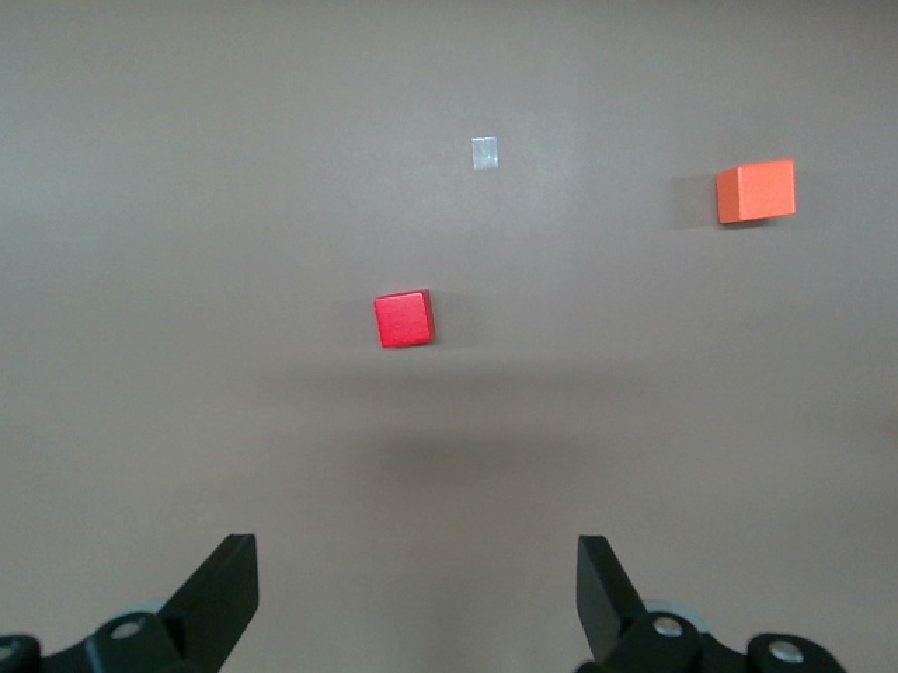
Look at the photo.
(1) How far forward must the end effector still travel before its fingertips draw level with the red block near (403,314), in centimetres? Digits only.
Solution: 36.9
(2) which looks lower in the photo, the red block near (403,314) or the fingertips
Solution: the fingertips
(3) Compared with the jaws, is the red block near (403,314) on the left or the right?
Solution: left
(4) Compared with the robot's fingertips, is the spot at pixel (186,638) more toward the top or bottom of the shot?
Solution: bottom
